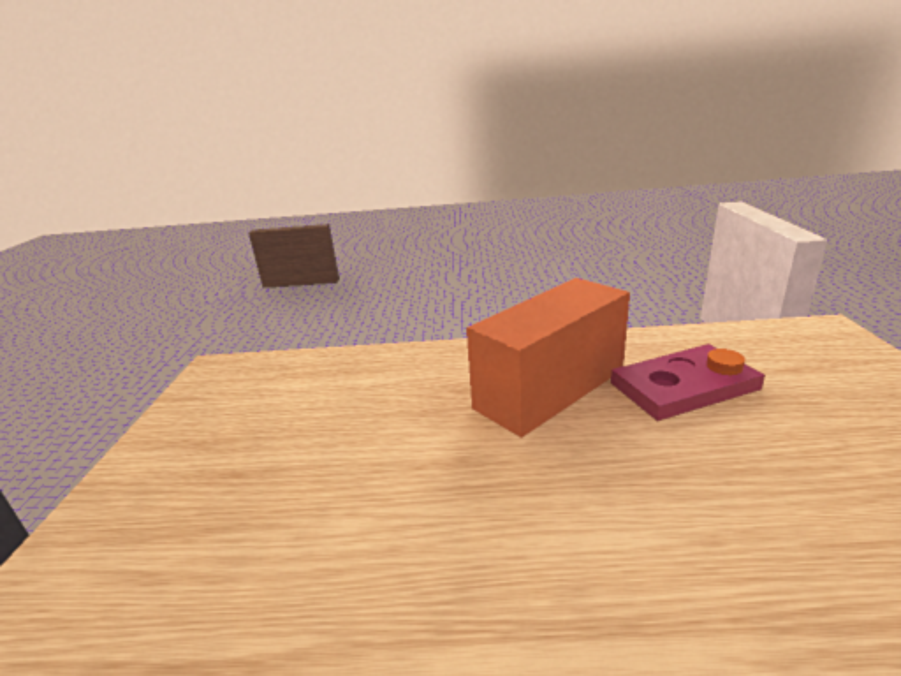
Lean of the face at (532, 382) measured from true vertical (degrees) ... 0°
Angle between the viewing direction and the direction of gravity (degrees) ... 63°
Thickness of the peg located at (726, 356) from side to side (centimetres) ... 4 cm
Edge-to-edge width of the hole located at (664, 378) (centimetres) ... 3 cm
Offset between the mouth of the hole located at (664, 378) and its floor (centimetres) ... 1 cm
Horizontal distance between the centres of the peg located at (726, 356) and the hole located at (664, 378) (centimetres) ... 7 cm
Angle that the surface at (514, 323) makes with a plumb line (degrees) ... 90°
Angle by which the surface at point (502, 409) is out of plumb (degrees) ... 0°
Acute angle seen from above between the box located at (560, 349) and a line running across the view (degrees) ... 40°
